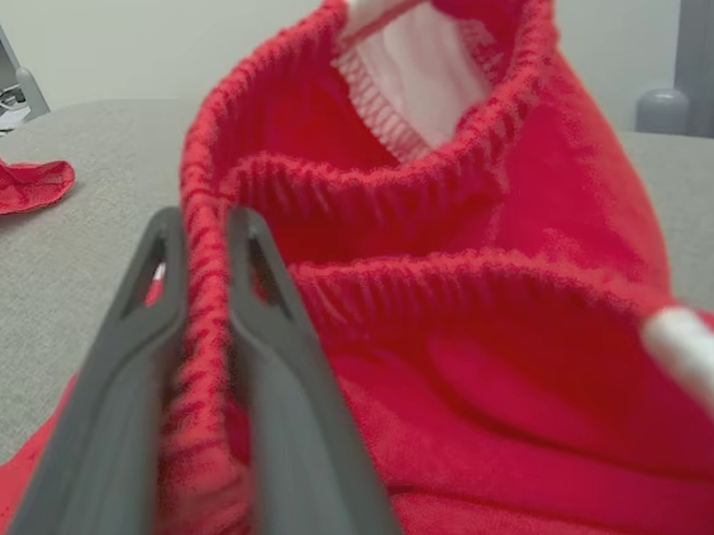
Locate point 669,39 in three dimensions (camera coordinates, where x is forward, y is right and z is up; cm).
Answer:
(53.6, 24.6, 18.4)

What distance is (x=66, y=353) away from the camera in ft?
0.829

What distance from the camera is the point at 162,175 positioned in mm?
365

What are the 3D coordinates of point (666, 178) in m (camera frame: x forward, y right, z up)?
(0.299, 0.132, 0.040)

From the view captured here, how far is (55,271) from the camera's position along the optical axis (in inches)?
11.89

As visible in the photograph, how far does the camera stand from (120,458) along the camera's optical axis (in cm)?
6.1

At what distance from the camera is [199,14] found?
2.408ft

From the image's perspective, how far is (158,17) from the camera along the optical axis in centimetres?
76.7

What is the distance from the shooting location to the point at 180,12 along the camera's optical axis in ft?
2.443

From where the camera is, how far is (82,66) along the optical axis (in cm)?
90.4

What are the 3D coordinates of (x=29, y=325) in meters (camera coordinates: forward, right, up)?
(0.271, -0.152, -0.029)

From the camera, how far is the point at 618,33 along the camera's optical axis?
1.794 feet
